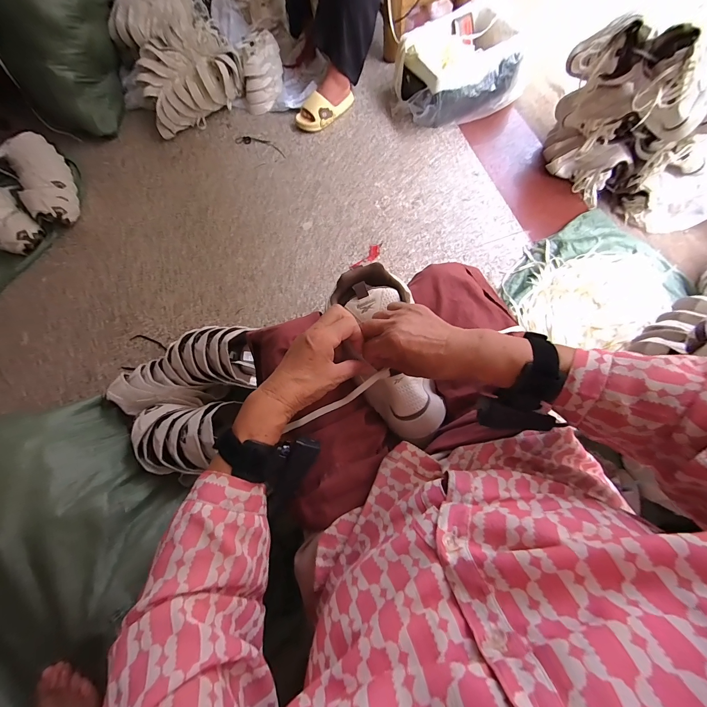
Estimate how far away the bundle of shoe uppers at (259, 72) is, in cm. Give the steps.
Endpoints: (259, 31), (266, 113)
Physical size ≈ 31.7 cm
Size in the image = √((266 − 259)² + (113 − 31)²) = 82 px
Focal length ≈ 310 px
Distance from the camera = focal length × physical size / size in the image = 310 × 31.7 / 82 = 119.8 cm
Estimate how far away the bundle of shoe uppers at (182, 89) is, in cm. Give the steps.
Endpoints: (136, 80), (242, 80)
Physical size ≈ 41.1 cm
Size in the image = 242 − 136 = 106 px
Distance from the camera = focal length × physical size / size in the image = 310 × 41.1 / 106 = 120.2 cm
